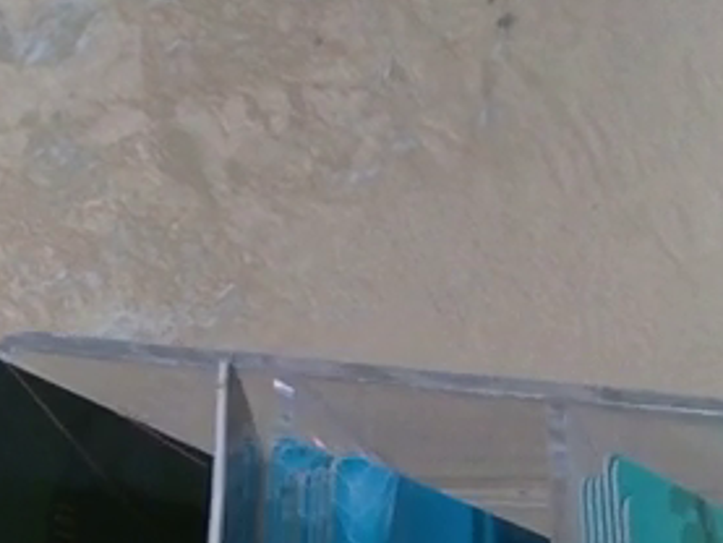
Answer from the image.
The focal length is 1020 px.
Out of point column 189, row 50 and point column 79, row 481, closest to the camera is point column 79, row 481.
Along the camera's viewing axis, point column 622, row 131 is 0.209 m out.
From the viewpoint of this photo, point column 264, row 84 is 0.216 m away.
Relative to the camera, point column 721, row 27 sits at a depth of 0.221 m.
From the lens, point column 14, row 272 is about 0.194 m away.
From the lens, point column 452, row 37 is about 0.221 m away.
